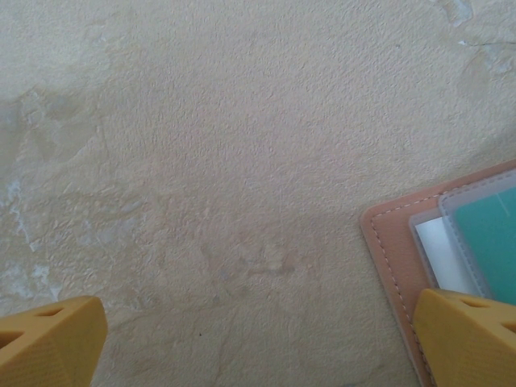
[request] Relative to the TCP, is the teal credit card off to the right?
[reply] Yes.
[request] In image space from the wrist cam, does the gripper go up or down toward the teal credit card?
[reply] Up.
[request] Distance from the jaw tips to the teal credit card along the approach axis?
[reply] Around 0.011 m.
